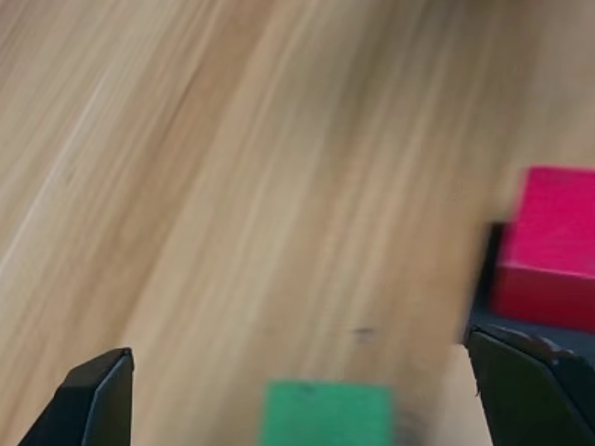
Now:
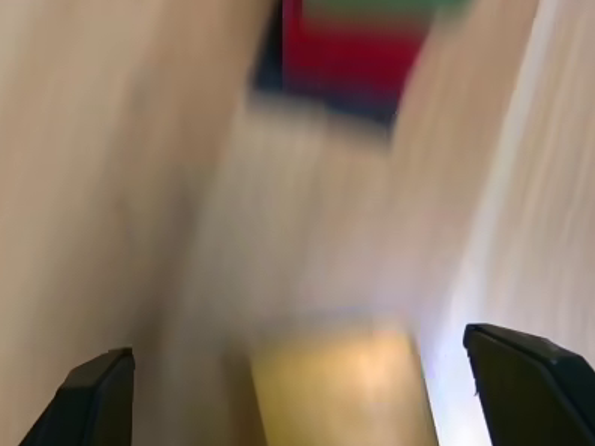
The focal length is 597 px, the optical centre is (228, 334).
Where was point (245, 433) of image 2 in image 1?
out of view
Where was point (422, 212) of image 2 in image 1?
out of view
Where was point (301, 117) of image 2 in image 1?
hidden
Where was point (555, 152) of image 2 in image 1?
out of view
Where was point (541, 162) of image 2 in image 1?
out of view
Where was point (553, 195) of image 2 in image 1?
out of view
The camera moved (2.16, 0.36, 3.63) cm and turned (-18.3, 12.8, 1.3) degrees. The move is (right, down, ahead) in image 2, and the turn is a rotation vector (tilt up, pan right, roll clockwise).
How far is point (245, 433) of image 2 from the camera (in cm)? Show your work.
In image 1: out of view, so can't triangulate
Depth by eye ≈ 18.4 cm
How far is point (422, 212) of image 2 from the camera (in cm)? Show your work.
In image 1: out of view, so can't triangulate
Depth by eye ≈ 18.9 cm
